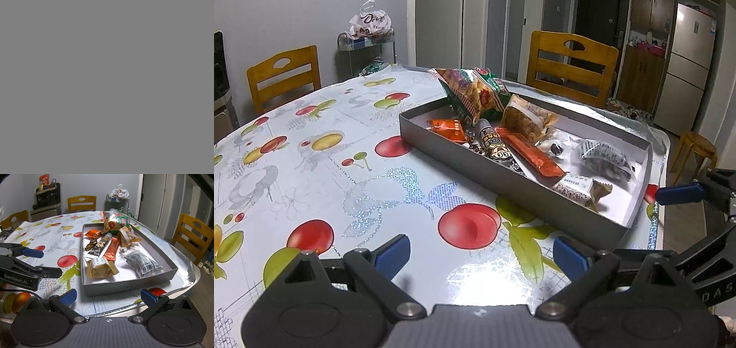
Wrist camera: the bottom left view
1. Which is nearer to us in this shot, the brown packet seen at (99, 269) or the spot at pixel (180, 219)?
brown packet seen at (99, 269)
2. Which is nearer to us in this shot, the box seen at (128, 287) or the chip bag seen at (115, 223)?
box
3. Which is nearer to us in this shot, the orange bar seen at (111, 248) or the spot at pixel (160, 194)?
orange bar seen at (111, 248)
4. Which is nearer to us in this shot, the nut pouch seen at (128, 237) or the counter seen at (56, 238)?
nut pouch
